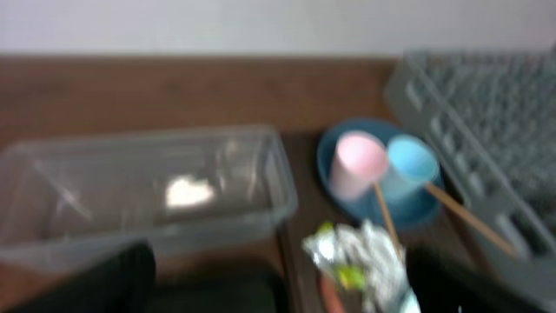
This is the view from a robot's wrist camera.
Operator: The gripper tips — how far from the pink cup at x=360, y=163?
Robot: 14.0 inches
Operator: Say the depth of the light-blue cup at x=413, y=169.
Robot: 17.0 inches
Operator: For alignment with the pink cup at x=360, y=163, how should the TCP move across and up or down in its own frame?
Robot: 4.8 inches right, 4.9 inches down
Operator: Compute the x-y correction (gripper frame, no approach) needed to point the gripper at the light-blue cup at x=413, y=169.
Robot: 8.1 inches right, 5.4 inches down
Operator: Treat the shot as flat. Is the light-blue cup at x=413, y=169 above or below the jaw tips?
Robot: above
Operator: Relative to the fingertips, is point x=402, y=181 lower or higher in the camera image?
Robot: higher
